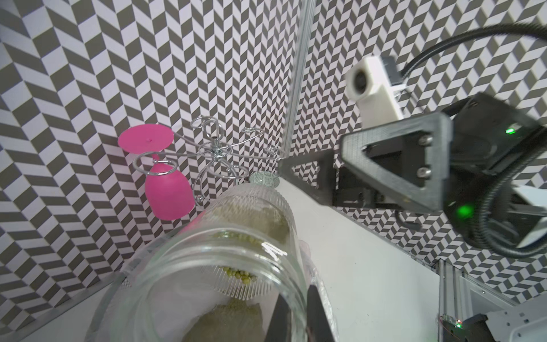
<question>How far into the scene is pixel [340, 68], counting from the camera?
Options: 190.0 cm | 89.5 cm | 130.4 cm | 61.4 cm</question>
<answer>61.4 cm</answer>
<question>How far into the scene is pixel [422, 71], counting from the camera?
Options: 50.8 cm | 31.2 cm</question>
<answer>50.8 cm</answer>
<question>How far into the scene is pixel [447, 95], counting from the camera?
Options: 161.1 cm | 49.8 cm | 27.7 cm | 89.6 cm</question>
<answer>49.8 cm</answer>
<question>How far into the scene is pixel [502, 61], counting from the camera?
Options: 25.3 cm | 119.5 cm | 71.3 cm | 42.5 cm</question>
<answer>42.5 cm</answer>
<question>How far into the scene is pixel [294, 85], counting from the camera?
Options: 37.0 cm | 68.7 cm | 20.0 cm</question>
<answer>68.7 cm</answer>
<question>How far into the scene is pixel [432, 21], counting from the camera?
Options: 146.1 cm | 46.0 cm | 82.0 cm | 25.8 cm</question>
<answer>46.0 cm</answer>
